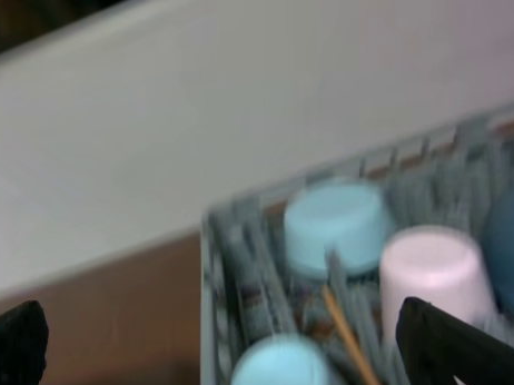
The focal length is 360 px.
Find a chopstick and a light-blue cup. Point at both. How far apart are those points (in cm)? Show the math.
Chopstick: pixel (344, 326), depth ≈ 30.3 cm
Light-blue cup: pixel (336, 216), depth ≈ 33.5 cm
Offset in the image plane ≈ 9.1 cm
Depth offset = 33.5 - 30.3 = 3.2 cm
Straight-line distance = √(offset in the image plane² + depth offset²) = √(9.1² + 3.2²) = 9.6 cm
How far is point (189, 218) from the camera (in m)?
0.629
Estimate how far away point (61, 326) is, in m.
0.513
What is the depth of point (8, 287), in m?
0.677
